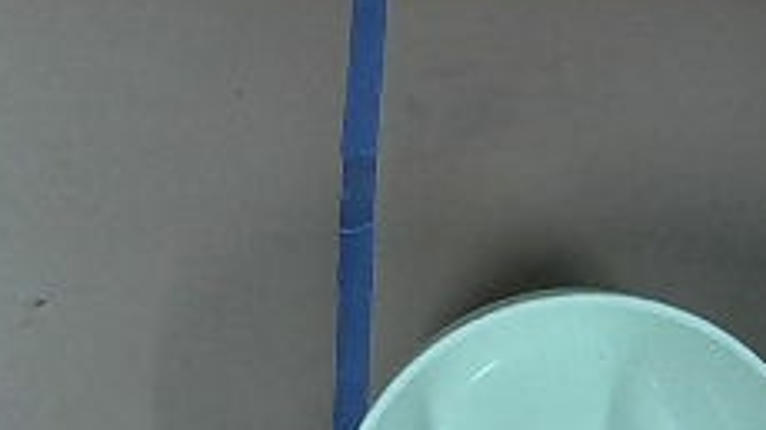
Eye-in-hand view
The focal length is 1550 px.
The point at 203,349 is 0.0 cm above the tabletop.
